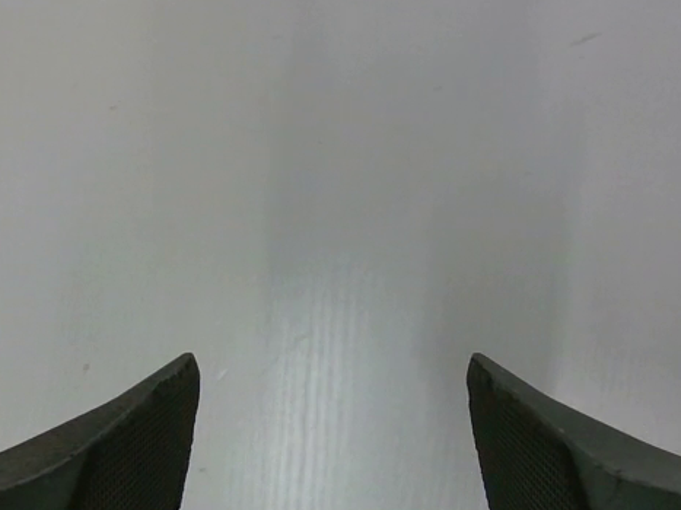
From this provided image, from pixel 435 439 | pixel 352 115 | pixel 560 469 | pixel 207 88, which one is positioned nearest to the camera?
pixel 560 469

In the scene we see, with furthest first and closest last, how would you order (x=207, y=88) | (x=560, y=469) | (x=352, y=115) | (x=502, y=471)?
1. (x=207, y=88)
2. (x=352, y=115)
3. (x=502, y=471)
4. (x=560, y=469)

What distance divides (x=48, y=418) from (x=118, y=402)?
222 mm

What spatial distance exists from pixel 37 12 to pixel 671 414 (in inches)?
14.56

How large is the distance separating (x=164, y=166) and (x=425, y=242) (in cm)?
13.7

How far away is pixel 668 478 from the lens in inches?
2.67

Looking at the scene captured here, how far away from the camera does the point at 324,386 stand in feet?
0.83

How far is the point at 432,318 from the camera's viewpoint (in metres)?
0.24

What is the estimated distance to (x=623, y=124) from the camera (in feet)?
0.76

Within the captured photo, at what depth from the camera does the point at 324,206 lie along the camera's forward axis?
0.26 metres

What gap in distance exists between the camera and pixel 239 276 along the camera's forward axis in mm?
270

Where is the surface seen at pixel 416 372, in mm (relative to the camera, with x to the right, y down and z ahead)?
(33, 51, 243)

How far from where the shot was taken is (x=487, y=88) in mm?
247

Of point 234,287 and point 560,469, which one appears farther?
point 234,287

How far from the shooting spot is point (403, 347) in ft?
0.81

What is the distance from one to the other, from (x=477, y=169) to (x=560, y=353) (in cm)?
8.3

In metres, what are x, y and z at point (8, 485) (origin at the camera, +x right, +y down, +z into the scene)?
(-0.041, 0.028, 0.067)

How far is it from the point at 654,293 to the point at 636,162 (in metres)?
0.05

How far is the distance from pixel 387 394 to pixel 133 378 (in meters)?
0.13

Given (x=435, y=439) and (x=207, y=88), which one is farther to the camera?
(x=207, y=88)

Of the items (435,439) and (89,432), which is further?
(435,439)

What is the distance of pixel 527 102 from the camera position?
24.2cm

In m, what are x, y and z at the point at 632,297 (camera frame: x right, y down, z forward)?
(0.115, 0.017, 0.223)
